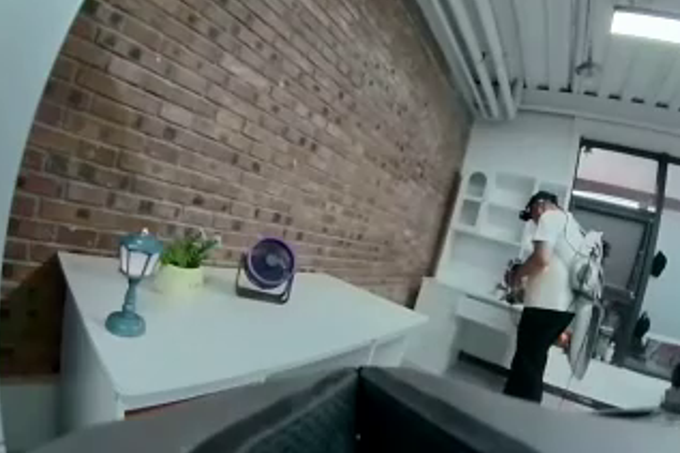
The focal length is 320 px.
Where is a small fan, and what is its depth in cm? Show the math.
Pixel: (269, 267)
Opposite edges: (239, 270), (294, 270)
Size in the image = 294 − 239 = 55 px
True size ≈ 16.2 cm
Distance from the camera = focal length × true size ÷ size in the image = 320 × 16.2 ÷ 55 = 94.3 cm
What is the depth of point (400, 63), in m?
1.818
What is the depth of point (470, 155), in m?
3.154
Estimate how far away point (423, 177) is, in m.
2.453
